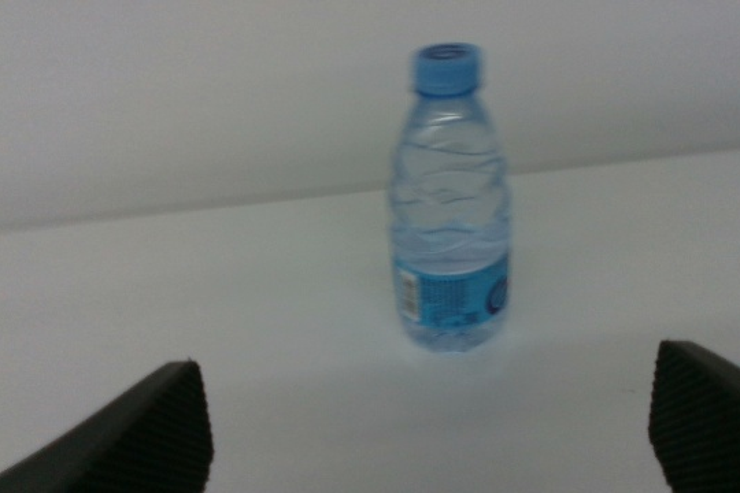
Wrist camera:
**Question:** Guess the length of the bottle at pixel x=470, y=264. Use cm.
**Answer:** 15.9 centimetres

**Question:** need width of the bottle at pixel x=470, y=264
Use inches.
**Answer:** 2.4 inches

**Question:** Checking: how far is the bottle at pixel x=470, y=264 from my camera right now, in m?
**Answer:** 0.303 metres

